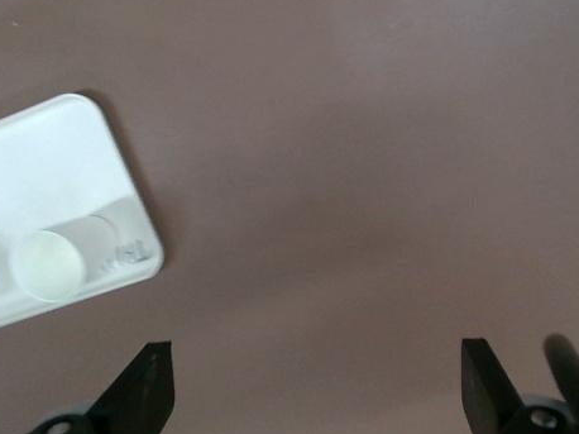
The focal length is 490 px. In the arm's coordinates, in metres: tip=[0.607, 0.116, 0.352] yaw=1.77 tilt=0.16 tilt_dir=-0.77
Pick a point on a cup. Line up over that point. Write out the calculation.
Cup: at (49, 265)
Spot straight below the gripper: (380, 156)
Offset right in the picture ~ -0.318 m
Offset up in the picture ~ -0.093 m
Picture right, in the arm's axes = (cos(yaw), sin(yaw)) = (cos(1.77), sin(1.77)) = (-0.198, 0.980)
Picture up, in the arm's axes = (-sin(yaw), cos(yaw)) = (-0.980, -0.198)
Move = offset right * picture right + offset up * picture up = -0.318 * (-0.198, 0.980) + (-0.093) * (-0.980, -0.198) = (0.154, -0.293) m
Target = tip + move = (0.607, 0.116) + (0.154, -0.293) = (0.761, -0.177) m
Length of the move = sqrt(0.154**2 + (-0.293)**2) = 0.331 m
Lined up before moving (within 0.02 m)? 0.331 >= 0.02, so no
